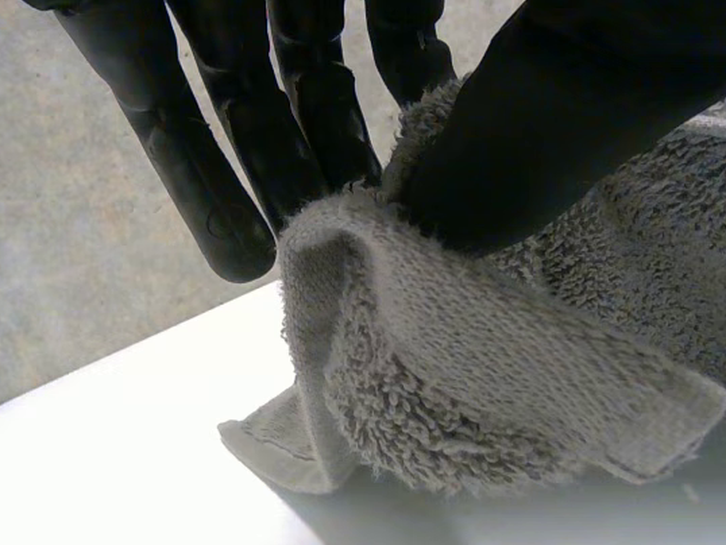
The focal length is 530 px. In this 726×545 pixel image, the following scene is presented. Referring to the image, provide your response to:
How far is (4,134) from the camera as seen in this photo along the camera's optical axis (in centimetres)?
63.2

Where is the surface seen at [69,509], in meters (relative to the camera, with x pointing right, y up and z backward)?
(-0.244, -0.197, -0.447)

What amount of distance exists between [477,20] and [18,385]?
80.8 cm

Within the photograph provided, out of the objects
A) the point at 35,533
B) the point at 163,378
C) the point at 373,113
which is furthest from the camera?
the point at 373,113

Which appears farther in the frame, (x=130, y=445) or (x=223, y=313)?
(x=223, y=313)

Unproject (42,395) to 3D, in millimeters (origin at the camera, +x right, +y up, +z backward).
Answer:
(-392, -152, -659)

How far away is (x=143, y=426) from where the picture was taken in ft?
1.732

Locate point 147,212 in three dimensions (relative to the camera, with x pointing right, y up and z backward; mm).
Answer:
(-278, 78, -695)

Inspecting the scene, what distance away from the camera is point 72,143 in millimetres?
655

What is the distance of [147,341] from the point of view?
701mm

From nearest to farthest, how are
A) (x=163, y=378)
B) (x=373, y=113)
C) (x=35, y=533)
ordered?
(x=35, y=533) < (x=163, y=378) < (x=373, y=113)

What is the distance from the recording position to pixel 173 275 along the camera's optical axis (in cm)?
71.9

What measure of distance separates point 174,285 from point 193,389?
0.202 metres

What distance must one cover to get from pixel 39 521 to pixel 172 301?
328mm

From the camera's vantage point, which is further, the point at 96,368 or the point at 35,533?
the point at 96,368

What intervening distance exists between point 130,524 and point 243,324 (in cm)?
29.0

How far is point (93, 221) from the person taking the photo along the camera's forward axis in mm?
678

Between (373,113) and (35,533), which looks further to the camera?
(373,113)

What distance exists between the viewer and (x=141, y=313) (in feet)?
2.348

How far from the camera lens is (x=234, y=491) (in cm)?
40.9

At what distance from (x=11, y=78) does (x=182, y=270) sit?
294 millimetres

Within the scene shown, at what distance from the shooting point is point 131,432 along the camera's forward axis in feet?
1.727

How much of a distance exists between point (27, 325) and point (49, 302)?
0.125 ft
